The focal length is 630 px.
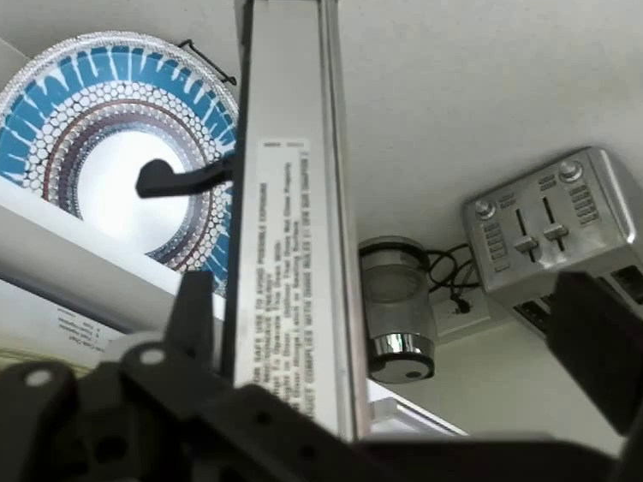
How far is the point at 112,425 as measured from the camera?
11.0 cm

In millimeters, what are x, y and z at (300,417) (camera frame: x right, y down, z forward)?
(-3, 26, 93)

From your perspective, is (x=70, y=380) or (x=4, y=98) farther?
(x=4, y=98)

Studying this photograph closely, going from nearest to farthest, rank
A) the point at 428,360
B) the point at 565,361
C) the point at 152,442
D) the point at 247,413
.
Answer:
the point at 247,413 < the point at 152,442 < the point at 565,361 < the point at 428,360

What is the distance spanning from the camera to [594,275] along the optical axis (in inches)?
40.45

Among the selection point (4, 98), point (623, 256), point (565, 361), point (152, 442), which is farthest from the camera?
point (623, 256)

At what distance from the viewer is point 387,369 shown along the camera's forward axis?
1.173 m

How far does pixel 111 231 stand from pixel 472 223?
2.075 ft

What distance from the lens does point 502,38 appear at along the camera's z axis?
88.3cm

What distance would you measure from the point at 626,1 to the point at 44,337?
824 millimetres

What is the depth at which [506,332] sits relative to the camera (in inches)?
52.75

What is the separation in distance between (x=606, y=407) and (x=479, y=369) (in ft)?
4.095

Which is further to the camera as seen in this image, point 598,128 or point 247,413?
point 598,128

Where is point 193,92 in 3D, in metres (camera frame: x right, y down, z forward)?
(-0.182, -0.212, 0.878)

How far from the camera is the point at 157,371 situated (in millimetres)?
110

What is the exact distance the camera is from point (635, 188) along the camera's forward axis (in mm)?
1105

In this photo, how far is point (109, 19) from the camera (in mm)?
826

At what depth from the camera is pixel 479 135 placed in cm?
103.7

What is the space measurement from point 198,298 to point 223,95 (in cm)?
80.3

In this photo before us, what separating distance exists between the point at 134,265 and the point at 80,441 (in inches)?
12.50

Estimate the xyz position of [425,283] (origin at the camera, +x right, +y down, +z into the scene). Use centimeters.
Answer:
(19.8, 8.3, 125.1)

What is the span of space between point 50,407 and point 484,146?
1027 mm
